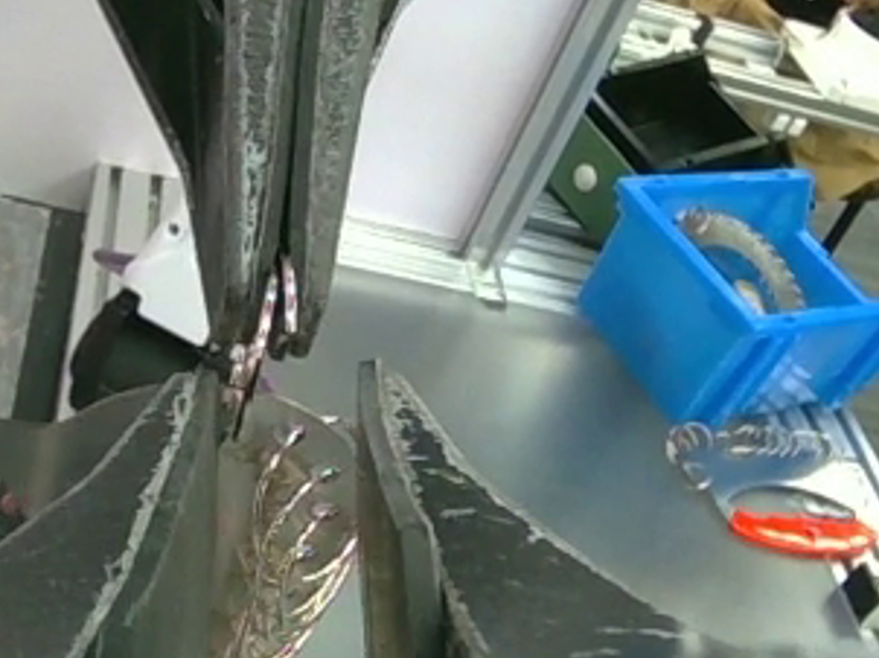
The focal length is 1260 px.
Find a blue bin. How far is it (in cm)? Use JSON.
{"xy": [729, 362], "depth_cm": 83.4}
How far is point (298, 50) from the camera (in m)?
0.152
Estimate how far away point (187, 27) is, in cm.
18.4
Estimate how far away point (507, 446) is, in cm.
81.2
